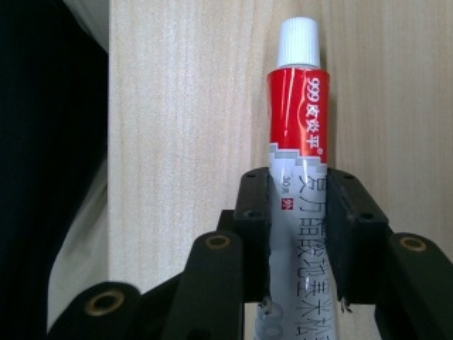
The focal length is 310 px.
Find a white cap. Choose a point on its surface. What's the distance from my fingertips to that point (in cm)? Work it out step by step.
Where the fingertips would meet: pixel (290, 187), depth ≈ 11.2 cm
White cap: pixel (297, 43), depth ≈ 8.3 cm
Forward = object depth - fingertip depth = 8.3 - 11.2 = -2.9 cm
Right of the fingertips ≈ 0.0 cm
Down from the fingertips ≈ -4.1 cm
Straight-line distance = sqrt(forward^2 + right^2 + down^2) = sqrt((-2.9)^2 + 0.0^2 + (-4.1)^2) = 5.0 cm
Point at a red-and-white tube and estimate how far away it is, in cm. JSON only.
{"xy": [300, 319], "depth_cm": 8.0}
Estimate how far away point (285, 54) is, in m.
0.084
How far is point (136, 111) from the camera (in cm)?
11.9
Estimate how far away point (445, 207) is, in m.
0.116
